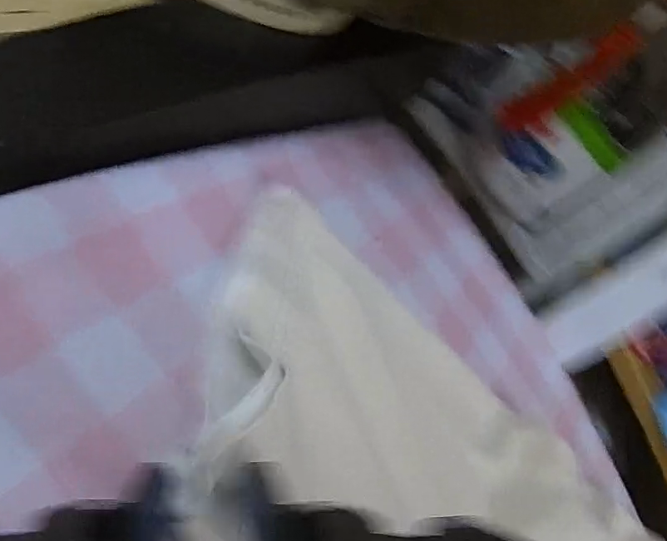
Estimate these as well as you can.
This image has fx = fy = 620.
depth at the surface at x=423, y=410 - 26.0 cm
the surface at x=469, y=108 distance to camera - 46.4 cm
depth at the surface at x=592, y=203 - 43.6 cm
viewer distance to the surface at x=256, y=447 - 18.7 cm
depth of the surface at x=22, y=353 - 15.0 cm
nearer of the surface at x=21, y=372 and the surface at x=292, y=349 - the surface at x=21, y=372
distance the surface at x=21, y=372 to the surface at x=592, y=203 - 40.9 cm
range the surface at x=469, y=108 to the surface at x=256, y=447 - 35.5 cm
